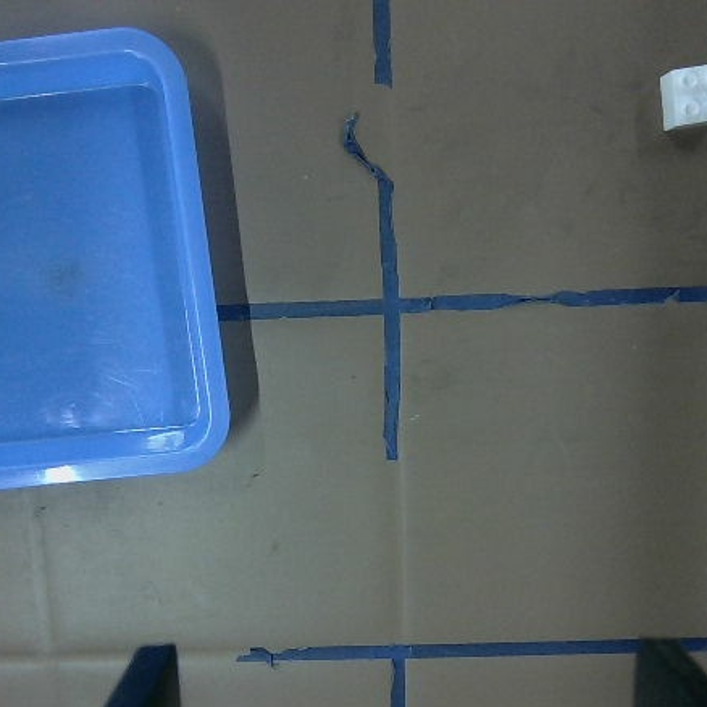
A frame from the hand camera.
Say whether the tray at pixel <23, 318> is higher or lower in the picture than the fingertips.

In the picture, the tray at pixel <23, 318> appears higher than the fingertips.

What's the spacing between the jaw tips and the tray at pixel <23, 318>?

The tray at pixel <23, 318> is located 40.9 cm from the end effector's fingertips.

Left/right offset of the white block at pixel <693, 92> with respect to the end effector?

In the left-right direction, the white block at pixel <693, 92> is displaced from the claw by 18.7 cm to the right.

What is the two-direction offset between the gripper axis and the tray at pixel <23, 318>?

The sideways and vertical offset from the gripper's axis to the tray at pixel <23, 318> is 22.4 cm to the left and 7.2 cm up.

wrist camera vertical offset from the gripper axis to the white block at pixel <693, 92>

Measured in the wrist cam image, the white block at pixel <693, 92>'s vertical distance from the end effector's aim line is 20.3 cm up.

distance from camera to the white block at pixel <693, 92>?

In camera coordinates, the white block at pixel <693, 92> has a depth of 43.1 cm.

